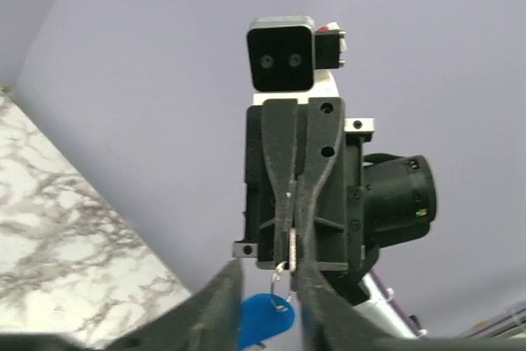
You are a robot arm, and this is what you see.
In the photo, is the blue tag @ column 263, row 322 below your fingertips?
yes
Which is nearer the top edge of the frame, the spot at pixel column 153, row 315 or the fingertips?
the fingertips
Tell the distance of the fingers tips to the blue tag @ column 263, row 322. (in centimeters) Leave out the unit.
2.1
